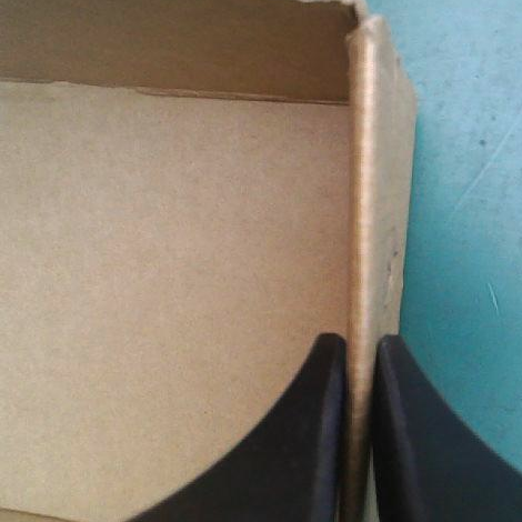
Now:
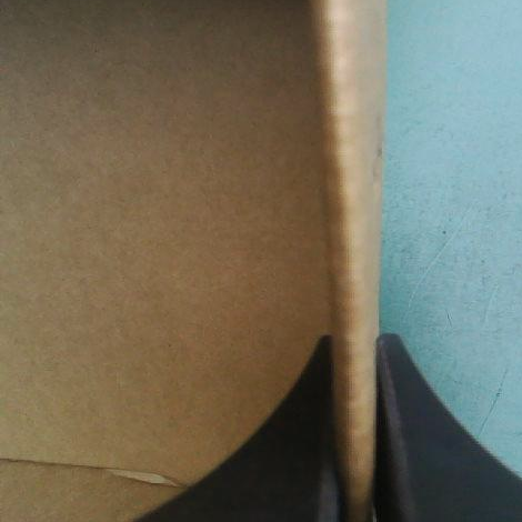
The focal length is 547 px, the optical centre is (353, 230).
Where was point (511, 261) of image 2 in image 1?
out of view
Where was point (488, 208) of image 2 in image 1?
out of view
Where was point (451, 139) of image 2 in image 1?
out of view
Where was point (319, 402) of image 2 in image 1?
on the gripper
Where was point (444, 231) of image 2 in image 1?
[483, 140]
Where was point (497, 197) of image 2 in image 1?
out of view
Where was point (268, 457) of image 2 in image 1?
on the gripper
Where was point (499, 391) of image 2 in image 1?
out of view
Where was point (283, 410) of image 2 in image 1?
on the gripper
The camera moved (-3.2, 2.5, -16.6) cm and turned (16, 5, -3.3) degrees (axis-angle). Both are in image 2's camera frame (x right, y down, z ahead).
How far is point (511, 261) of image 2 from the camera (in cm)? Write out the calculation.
Match in image 1: out of view, so can't triangulate
Depth by eye ~ 35.9 cm
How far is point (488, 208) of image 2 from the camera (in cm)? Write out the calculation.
Match in image 1: out of view, so can't triangulate
Depth by eye ~ 37.0 cm
